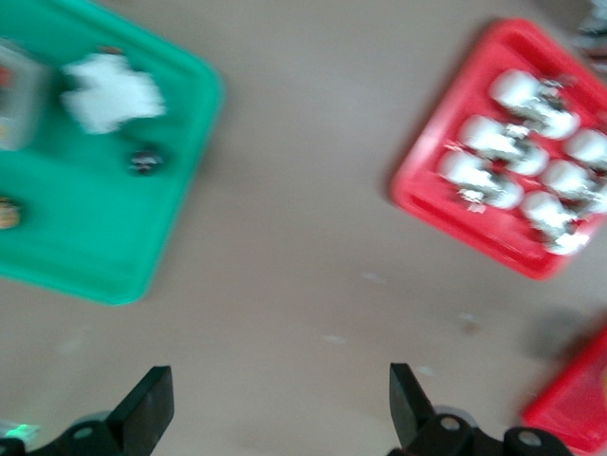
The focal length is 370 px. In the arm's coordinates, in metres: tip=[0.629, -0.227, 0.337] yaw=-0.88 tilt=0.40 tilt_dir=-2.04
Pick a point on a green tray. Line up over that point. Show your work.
Green tray: at (89, 239)
Going straight down, the gripper lands at: (253, 165)
Gap right in the picture ≈ -0.219 m
Gap up in the picture ≈ -0.084 m
Picture right, in the arm's axes = (cos(yaw), sin(yaw)) = (cos(-0.88), sin(-0.88)) = (0.637, -0.771)
Picture up, in the arm's axes = (-sin(yaw), cos(yaw)) = (0.771, 0.637)
Move = gap right × picture right + gap up × picture up = -0.219 × (0.637, -0.771) + (-0.084) × (0.771, 0.637) = (-0.204, 0.115) m
Goal = tip + move = (0.629, -0.227) + (-0.204, 0.115) = (0.425, -0.112) m
Distance to move = √((-0.204)² + 0.115²) = 0.234 m
Lined up already (within 0.02 m)? 0.234 ≥ 0.02, so no
